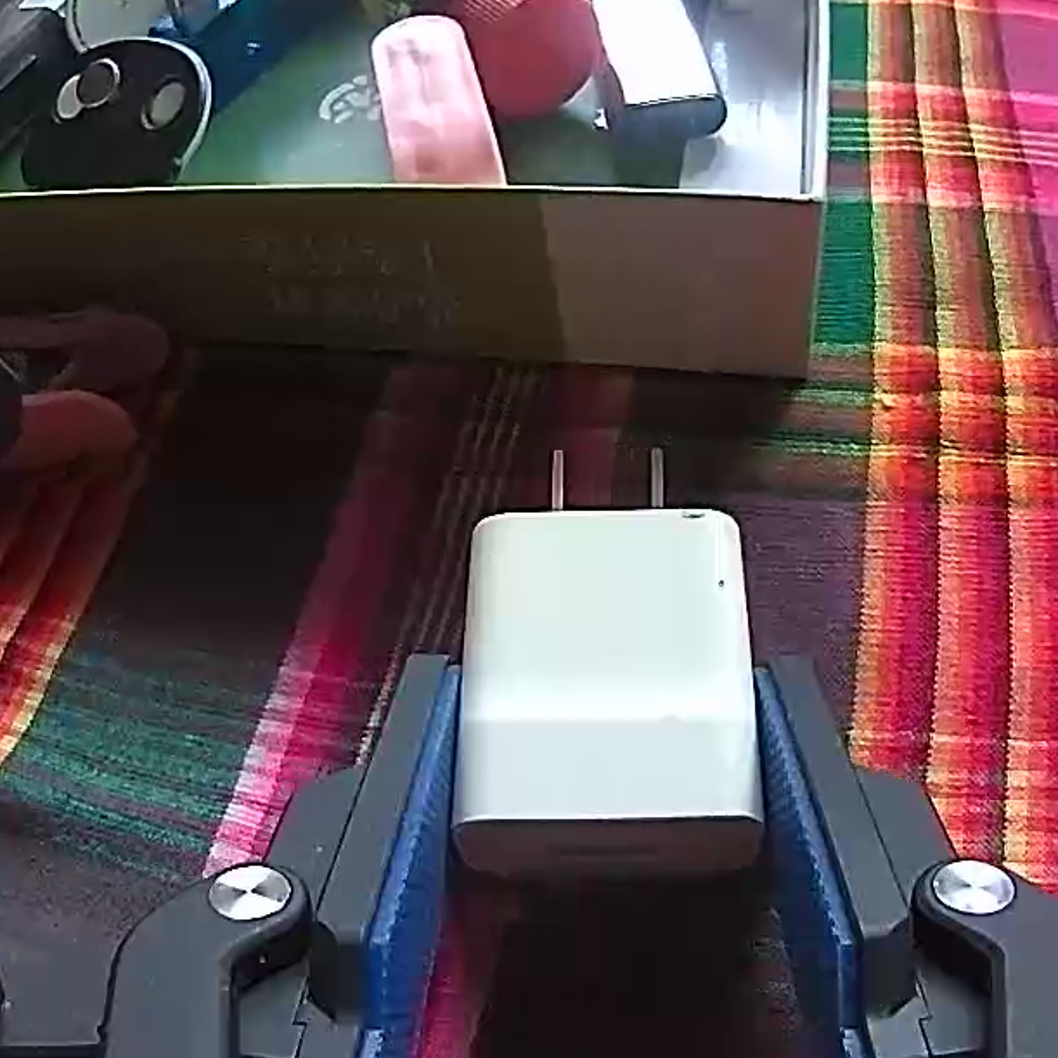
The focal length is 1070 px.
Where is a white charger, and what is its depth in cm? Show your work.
Location: (606, 677)
Edges: (461, 668), (752, 663)
Span in the image = sqrt((752 - 461)^2 + (668 - 663)^2) = 291 px
Actual span: about 3.2 cm
Depth = focal length * actual span / span in the image = 1070 * 3.2 / 291 = 11.8 cm
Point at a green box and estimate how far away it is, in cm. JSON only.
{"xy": [703, 270], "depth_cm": 14.8}
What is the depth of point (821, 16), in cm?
16.6
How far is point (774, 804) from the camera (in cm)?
10.2
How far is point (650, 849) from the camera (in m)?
0.105
